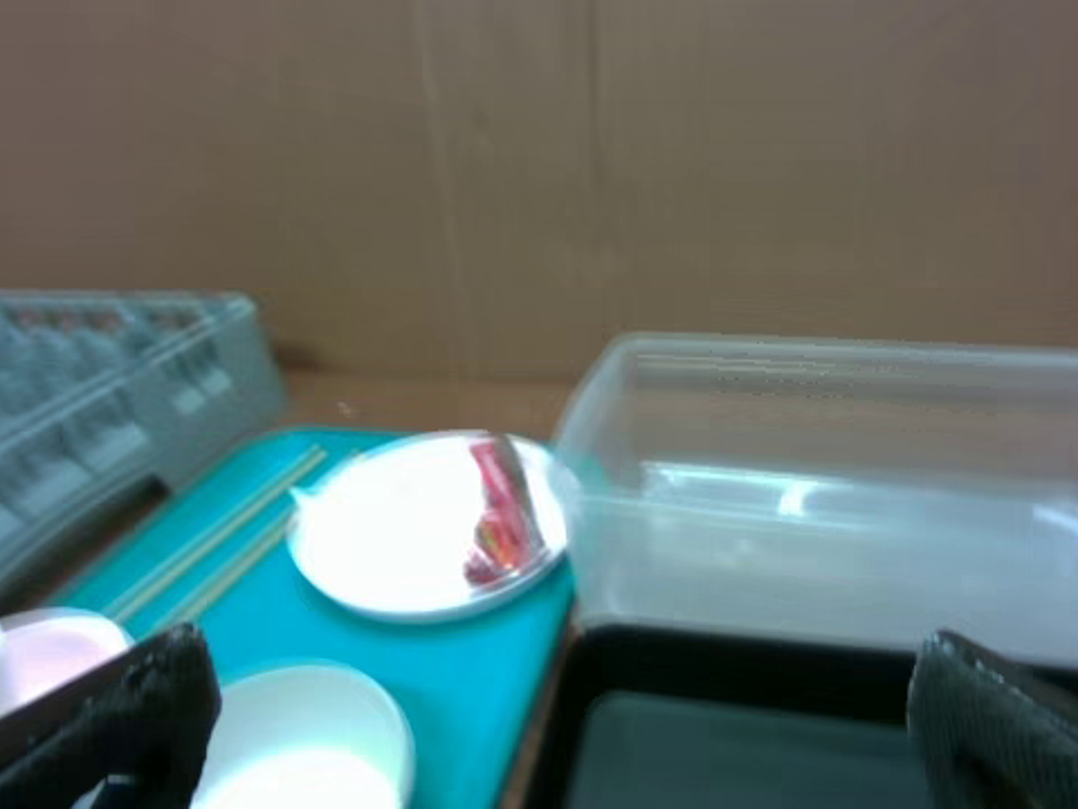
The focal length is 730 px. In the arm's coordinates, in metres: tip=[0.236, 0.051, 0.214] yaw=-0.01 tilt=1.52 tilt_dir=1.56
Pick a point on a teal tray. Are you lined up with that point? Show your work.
Teal tray: pixel (459, 670)
Where the gripper would land, going straight down: below the image
Gap right in the image ≈ -0.071 m
Gap up in the image ≈ 0.202 m
Image right, in the arm's axes = (cos(yaw), sin(yaw)) = (cos(-0.01), sin(-0.01)) = (1.000, -0.010)
Image up, in the arm's axes = (-sin(yaw), cos(yaw)) = (0.010, 1.000)
Move = gap right × image right + gap up × image up = -0.071 × (1.000, -0.010) + 0.202 × (0.010, 1.000) = (-0.069, 0.203) m
Target = tip + move = (0.236, 0.051) + (-0.069, 0.203) = (0.167, 0.254) m
Distance to move = √((-0.069)² + 0.203²) = 0.214 m
Lined up (within 0.02 m)? 0.214 ≥ 0.02, so no
